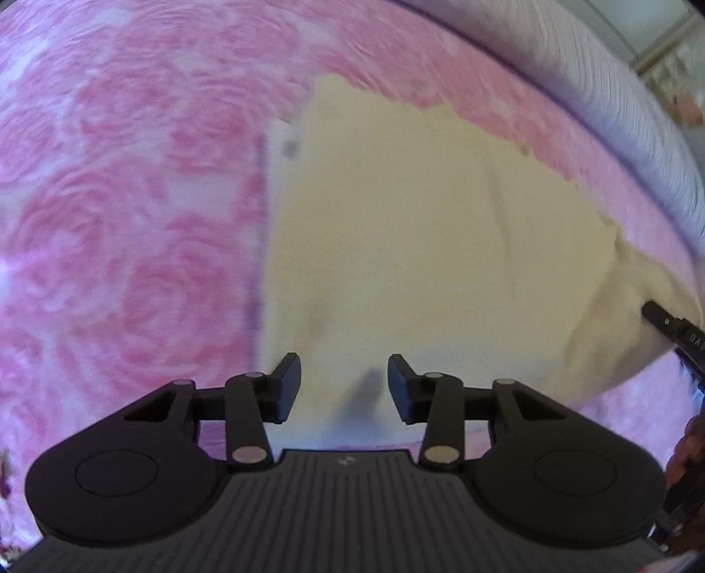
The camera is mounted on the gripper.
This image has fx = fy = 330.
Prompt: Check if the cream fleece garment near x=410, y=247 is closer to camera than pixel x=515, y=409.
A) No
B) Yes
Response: A)

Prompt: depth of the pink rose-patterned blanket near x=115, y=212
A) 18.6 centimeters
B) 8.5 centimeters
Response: A)

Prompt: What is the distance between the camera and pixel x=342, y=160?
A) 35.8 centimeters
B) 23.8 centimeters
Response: B)

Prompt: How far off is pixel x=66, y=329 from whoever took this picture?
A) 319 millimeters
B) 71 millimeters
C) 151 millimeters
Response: C)

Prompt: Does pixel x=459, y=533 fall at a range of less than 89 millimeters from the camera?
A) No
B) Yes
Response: B)

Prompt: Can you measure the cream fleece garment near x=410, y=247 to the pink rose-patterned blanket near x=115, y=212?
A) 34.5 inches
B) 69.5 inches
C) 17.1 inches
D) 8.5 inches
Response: D)

